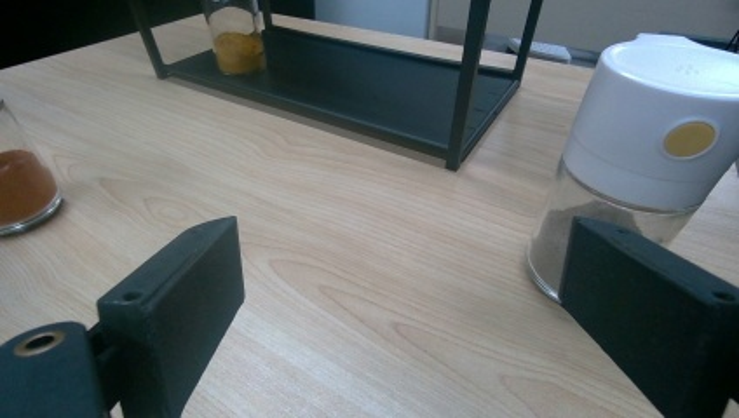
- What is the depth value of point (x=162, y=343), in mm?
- Roughly 61 mm from the viewpoint.
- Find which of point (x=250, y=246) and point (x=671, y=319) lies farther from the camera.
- The farther one is point (x=250, y=246).
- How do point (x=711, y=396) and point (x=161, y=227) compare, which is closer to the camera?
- Point (x=711, y=396) is closer.
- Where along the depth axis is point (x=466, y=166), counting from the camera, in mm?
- Approximately 324 mm.
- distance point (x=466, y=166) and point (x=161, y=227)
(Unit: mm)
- Just about 243 mm.
